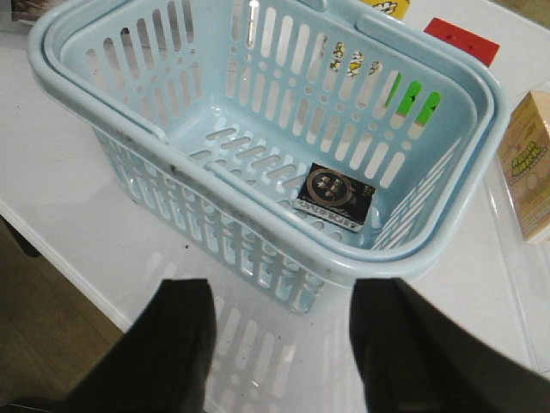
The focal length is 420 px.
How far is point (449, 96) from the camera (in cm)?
35.0
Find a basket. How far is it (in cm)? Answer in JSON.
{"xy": [212, 101], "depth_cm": 51.0}
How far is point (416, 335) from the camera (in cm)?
8.6
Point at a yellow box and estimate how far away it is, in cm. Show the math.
Location: (524, 155)
Edge pixels: (524, 99), (524, 236)
Size in pixels = 236 - 99 = 137 px
Physical size ~ 15.7 cm
Depth = focal length * physical size / size in pixels = 420 * 15.7 / 137 = 48.1 cm
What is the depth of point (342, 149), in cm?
46.7
